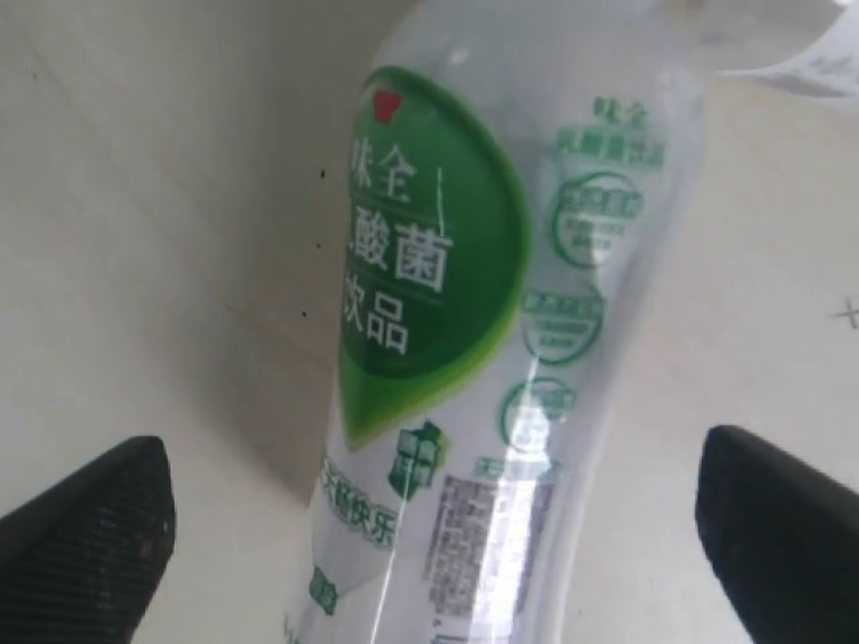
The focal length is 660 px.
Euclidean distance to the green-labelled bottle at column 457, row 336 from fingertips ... 3 cm
